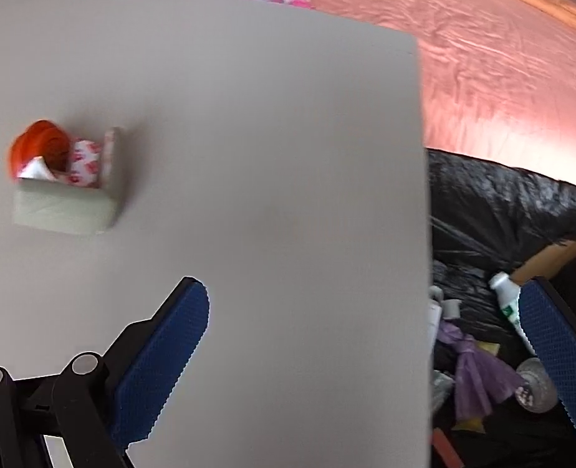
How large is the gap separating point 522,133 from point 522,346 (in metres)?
0.529

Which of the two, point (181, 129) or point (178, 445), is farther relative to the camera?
point (181, 129)

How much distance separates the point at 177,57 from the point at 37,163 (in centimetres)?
16.5

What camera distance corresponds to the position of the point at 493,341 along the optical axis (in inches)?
18.82

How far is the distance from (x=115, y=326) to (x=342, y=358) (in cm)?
11.6

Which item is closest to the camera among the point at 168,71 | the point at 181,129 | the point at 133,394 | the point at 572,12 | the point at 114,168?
the point at 133,394

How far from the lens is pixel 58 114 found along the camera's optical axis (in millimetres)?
243

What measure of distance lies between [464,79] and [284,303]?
0.824 m

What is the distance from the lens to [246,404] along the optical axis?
0.169 meters

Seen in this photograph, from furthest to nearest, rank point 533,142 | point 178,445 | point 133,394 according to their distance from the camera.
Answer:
point 533,142 > point 178,445 > point 133,394

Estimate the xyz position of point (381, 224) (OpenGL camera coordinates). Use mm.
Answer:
(55, 6, -225)

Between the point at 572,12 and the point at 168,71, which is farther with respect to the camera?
the point at 572,12

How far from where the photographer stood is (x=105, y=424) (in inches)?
2.40

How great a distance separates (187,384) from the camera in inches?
6.73

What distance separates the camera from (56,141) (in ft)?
0.628

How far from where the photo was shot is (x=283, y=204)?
225 mm

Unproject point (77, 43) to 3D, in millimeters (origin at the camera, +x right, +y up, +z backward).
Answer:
(-204, 162, -285)

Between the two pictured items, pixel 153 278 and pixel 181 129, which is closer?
pixel 153 278

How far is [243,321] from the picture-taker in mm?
189

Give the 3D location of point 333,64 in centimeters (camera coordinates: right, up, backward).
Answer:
(3.5, 14.0, -29.6)

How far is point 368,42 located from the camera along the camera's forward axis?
0.320 m

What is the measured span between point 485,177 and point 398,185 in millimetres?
208

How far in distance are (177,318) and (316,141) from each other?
0.180 m
